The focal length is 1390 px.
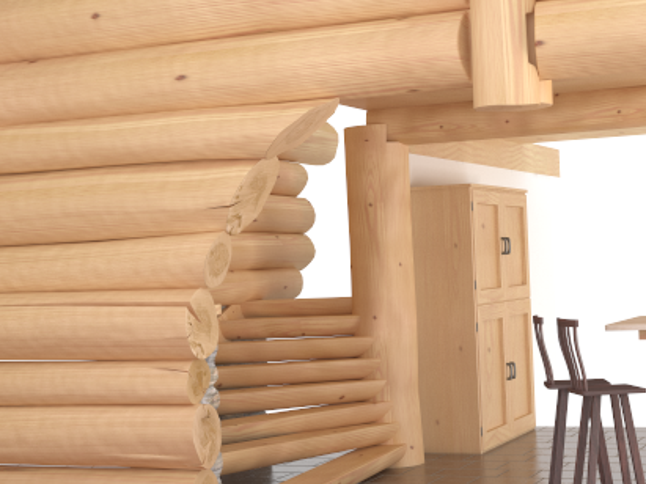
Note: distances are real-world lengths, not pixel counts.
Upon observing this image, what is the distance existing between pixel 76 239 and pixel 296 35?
2097 mm

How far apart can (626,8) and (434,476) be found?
475 cm

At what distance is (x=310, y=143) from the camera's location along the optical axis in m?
13.5

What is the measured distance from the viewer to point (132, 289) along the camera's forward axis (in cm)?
914

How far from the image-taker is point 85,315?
901 centimetres

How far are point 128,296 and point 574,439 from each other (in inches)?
220

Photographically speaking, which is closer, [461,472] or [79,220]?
[79,220]

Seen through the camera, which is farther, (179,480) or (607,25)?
(179,480)

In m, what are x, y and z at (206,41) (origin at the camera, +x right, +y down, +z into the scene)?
(-0.73, -1.26, 8.84)

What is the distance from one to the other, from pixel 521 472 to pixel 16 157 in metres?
4.73

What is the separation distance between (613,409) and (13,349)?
401 cm

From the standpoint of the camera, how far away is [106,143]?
9.04m

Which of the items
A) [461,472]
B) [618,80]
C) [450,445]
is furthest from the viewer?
[450,445]

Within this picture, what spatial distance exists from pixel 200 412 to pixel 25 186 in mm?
1972

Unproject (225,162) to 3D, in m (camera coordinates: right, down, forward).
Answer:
(-0.62, -0.50, 8.86)

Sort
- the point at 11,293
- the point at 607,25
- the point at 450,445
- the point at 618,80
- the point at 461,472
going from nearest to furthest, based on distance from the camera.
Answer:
the point at 607,25
the point at 11,293
the point at 618,80
the point at 461,472
the point at 450,445

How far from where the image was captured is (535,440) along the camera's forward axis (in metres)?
13.0

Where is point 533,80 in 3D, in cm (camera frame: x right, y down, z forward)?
(119, -91, 792)

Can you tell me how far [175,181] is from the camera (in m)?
8.93

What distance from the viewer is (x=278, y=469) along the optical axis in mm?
11944

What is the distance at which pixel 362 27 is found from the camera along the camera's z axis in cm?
835

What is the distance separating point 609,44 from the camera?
7.71 metres

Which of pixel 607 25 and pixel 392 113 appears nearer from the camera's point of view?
pixel 607 25
